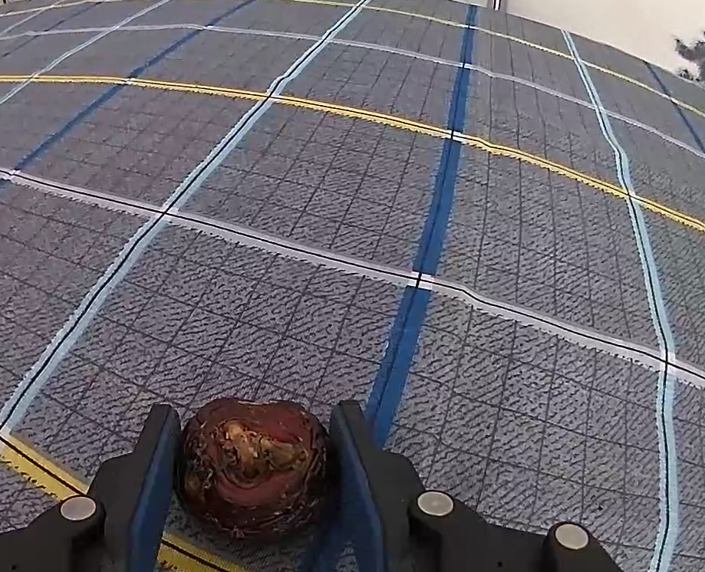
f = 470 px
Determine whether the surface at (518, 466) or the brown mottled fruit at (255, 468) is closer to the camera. the brown mottled fruit at (255, 468)
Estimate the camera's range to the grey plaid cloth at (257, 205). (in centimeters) ~18.9 centimeters
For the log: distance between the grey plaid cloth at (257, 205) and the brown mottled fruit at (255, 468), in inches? ~4.8 inches
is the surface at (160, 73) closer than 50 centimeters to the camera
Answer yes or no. yes
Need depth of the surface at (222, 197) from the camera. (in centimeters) ~19.1 centimeters
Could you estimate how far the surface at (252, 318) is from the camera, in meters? ~0.152 meters
